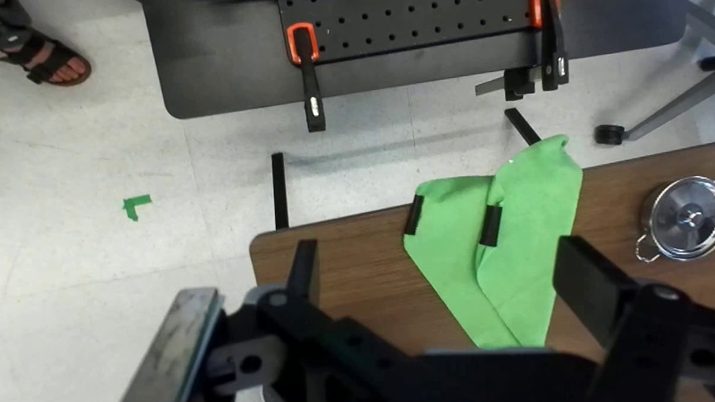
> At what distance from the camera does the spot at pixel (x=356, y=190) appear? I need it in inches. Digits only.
50.2
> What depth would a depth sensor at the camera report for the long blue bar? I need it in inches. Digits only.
long blue bar not visible
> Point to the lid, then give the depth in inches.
(x=693, y=219), 21.4 inches
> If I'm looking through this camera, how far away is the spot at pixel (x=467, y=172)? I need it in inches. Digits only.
51.1
